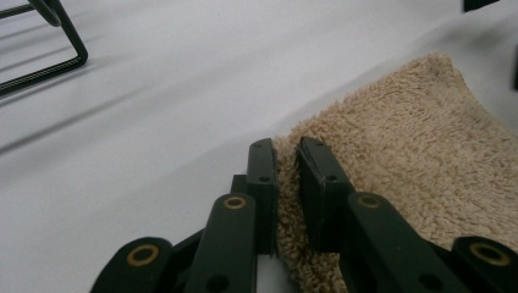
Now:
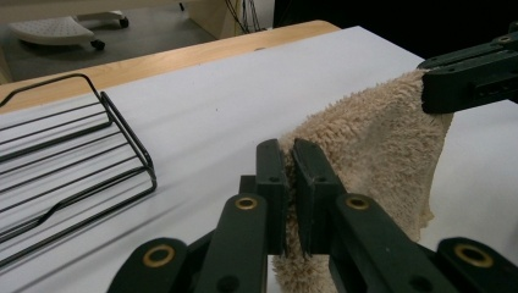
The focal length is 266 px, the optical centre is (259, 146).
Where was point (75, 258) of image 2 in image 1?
out of view
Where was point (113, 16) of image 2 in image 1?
out of view
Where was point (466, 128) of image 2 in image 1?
out of view
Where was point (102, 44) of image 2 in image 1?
out of view
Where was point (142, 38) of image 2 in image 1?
out of view
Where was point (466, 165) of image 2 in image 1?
out of view
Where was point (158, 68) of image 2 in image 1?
out of view
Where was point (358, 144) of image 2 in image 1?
moved
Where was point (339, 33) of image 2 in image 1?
out of view
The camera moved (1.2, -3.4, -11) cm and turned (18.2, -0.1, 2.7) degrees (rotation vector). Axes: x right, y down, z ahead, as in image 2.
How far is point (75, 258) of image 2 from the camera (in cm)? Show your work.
Match in image 1: out of view, so can't triangulate
Depth ≈ 19.4 cm
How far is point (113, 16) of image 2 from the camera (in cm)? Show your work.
Match in image 1: out of view, so can't triangulate
Depth ≈ 170.7 cm
